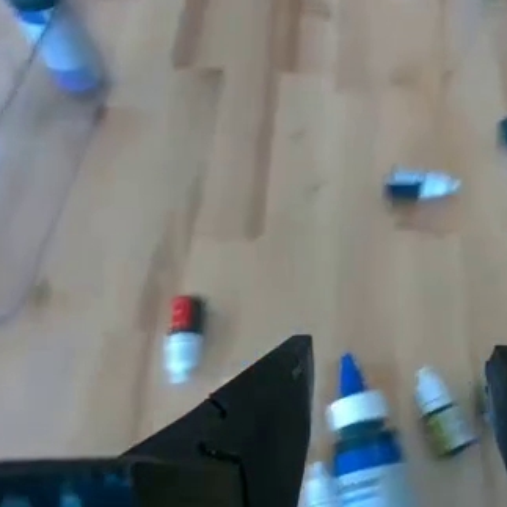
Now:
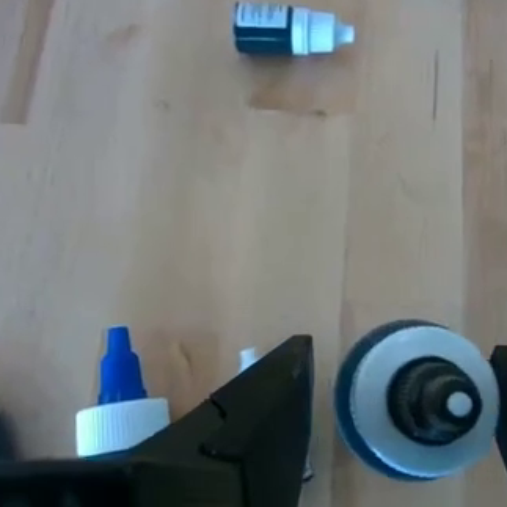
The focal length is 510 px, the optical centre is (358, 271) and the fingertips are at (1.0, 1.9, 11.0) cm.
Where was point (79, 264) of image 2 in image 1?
[305, 320]
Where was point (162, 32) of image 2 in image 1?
[337, 186]
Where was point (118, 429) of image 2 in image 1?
[355, 411]
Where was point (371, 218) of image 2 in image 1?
[479, 293]
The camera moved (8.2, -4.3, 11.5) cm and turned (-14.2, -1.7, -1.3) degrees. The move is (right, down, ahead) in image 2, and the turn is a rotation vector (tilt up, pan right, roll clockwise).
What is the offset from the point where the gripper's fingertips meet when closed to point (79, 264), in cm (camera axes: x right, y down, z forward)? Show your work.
In image 1: (305, 320)
Lens distortion: small
Corrected for the turn = (305, 320) rotated by (14.2, 1.7, 1.3) degrees = (320, 192)
Disparity in x = 320 - 79 = 241 px
Pixels from centre = 320 - 358 = -38 px
Depth = (focal length * move right - pixels from centre * move ahead) / disparity = (510 * 8.2 - (-38) * 11.5) / 241 = (4182 - (-437)) / 241 = 4619 / 241 = 19.2 cm
Right of the camera = (x - centre x) * depth / focal length = (79 - 358) * 19.2 / 510 = -10.5 cm
Down from the camera = (y - centre y) * depth / focal length = (264 - 271) * 19.2 / 510 = -0.3 cm
Offset = (right, down, depth) - fingertips = (-10.5, -0.3, 19.2) - (1.0, 1.9, 11.0) = (-11.5, -2.2, 8.2) cm
Would the fingertips close on that exact spot? no
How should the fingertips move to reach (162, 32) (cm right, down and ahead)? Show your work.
In image 1: (337, 186)
Lens distortion: small
Corrected for the turn = (337, 186) rotated by (14.2, 1.7, 1.3) degrees = (355, 47)
Disparity in x = 355 - 162 = 193 px
Pixels from centre = 355 - 358 = -3 px
Depth = (focal length * move right - pixels from centre * move ahead) / disparity = (510 * 8.2 - (-3) * 11.5) / 193 = (4182 - (-34.5)) / 193 = 4216.5 / 193 = 21.8 cm
Right of the camera: about -8.5 cm
Down from the camera: about -10.4 cm
Offset = (right, down, depth) - fingertips = (-8.5, -10.4, 21.8) - (1.0, 1.9, 11.0) = (-9.5, -12.3, 10.8) cm
Would the fingertips close on that exact spot? no
